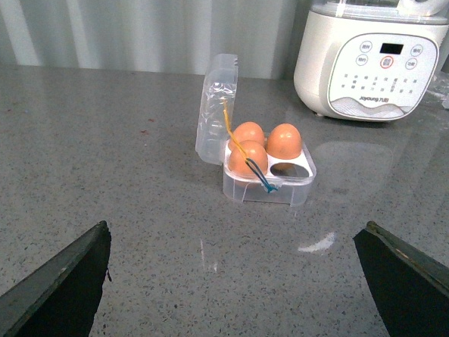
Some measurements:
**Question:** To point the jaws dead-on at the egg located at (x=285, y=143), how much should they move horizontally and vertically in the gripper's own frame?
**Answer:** right: 8.1 cm / down: 7.8 cm

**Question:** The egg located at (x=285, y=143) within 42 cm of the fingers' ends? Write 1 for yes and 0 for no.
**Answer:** 1

